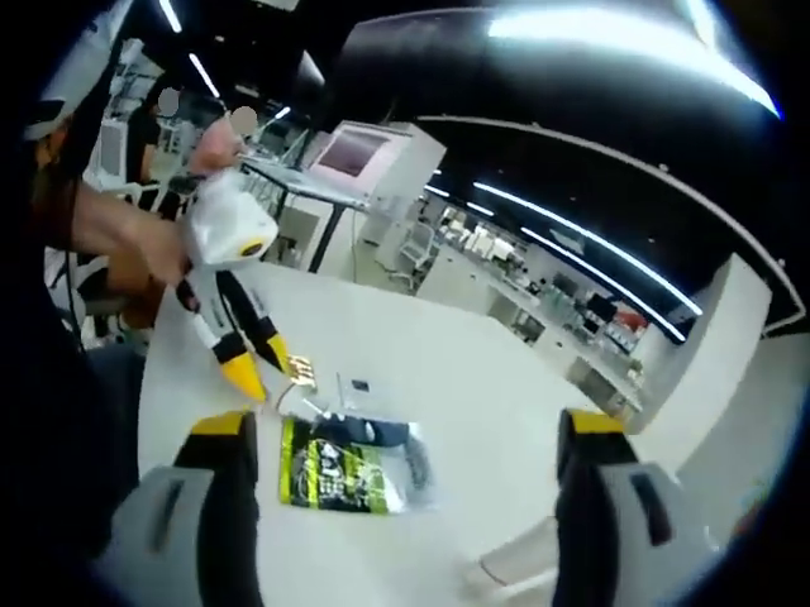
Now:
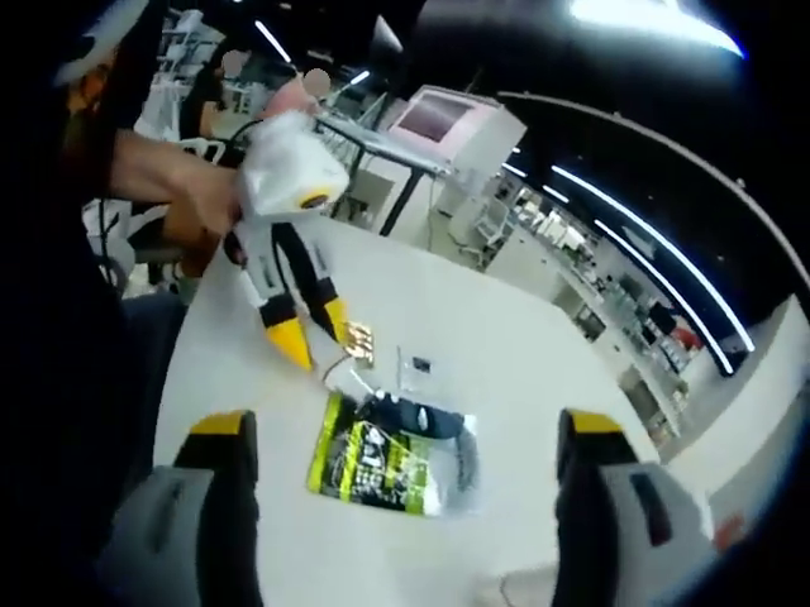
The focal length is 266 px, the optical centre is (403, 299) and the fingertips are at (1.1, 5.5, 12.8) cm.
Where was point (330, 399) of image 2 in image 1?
[284, 423]
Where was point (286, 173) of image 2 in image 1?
[228, 227]
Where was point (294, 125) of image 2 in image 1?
[232, 185]
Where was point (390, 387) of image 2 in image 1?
[335, 408]
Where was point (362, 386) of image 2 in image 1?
[312, 408]
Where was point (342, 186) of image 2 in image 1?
[273, 235]
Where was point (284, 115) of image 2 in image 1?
[223, 175]
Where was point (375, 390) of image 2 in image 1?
[323, 411]
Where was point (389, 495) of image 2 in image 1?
[353, 499]
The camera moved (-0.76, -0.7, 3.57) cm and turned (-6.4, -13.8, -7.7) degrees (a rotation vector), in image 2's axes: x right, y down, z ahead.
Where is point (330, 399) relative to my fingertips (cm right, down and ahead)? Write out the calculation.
Same point in image 1: (284, 423)
Lens distortion: too large to triangulate
Estimated depth ≈ 21.2 cm
Right of the camera ≈ -6.3 cm
Down from the camera ≈ 8.6 cm
Offset = (right, down, depth) − fingertips = (-6.3, 8.6, 21.2) − (1.1, 5.5, 12.8) = (-7.4, 3.1, 8.4) cm
Between the fingers? no
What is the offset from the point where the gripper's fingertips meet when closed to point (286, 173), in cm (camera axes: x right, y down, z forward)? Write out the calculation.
Same point in image 1: (228, 227)
Lens distortion: too large to triangulate
Estimated depth ≈ 14.9 cm
Right of the camera ≈ -7.7 cm
Down from the camera ≈ -8.3 cm
Offset = (right, down, depth) − fingertips = (-7.7, -8.3, 14.9) − (1.1, 5.5, 12.8) = (-8.8, -13.8, 2.1) cm
Between the fingers? no
